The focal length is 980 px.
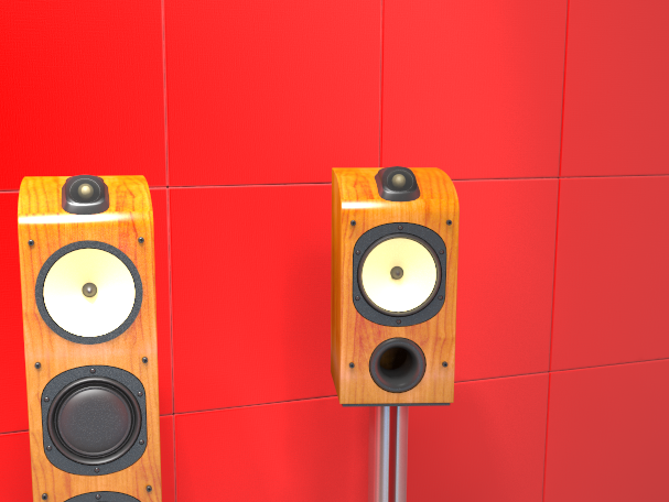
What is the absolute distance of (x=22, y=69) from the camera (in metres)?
1.92

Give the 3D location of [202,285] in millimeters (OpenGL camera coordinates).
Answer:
(-289, -76, -2124)

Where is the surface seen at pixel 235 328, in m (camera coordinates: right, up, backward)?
(-0.22, -0.17, -2.17)

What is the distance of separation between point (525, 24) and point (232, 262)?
91cm

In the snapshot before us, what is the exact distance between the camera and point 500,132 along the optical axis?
2.39 meters

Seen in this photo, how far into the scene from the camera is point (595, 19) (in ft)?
8.08

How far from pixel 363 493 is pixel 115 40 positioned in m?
1.20

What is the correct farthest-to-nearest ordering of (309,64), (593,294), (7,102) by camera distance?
(593,294), (309,64), (7,102)

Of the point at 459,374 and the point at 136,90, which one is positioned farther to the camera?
the point at 459,374

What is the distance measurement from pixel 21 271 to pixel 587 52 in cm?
157

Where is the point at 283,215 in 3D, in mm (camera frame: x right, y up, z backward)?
(-113, 79, -2184)

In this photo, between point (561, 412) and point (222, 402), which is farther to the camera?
point (561, 412)

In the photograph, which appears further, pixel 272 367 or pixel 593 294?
pixel 593 294

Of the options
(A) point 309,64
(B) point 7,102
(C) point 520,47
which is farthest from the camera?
(C) point 520,47

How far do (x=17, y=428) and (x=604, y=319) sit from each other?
151cm

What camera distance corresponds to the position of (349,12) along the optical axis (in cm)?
219

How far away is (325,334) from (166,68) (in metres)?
0.69

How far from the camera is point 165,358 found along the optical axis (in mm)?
2107

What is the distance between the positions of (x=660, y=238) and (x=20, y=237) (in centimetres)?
178

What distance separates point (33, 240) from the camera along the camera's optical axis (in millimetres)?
1468

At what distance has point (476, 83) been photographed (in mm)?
2348

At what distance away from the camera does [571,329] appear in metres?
2.55

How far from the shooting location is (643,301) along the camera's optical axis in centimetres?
264
